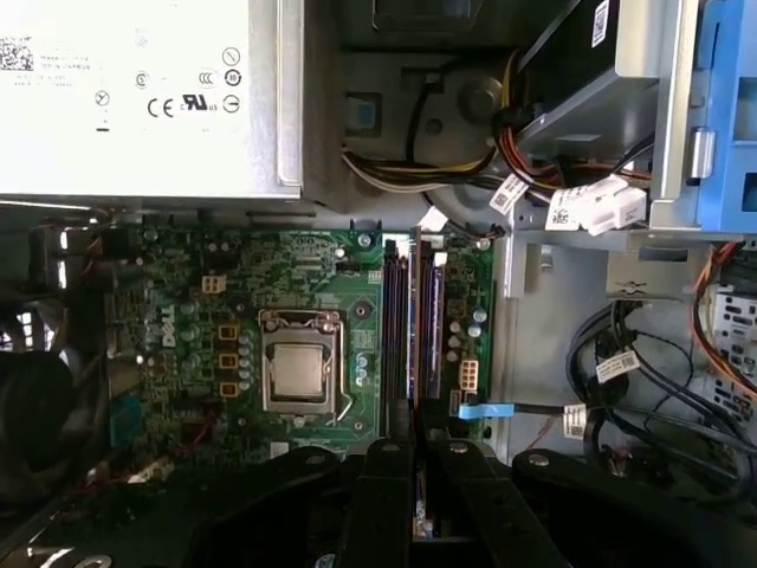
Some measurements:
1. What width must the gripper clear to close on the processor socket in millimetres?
~50 mm
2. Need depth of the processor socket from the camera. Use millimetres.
~290 mm
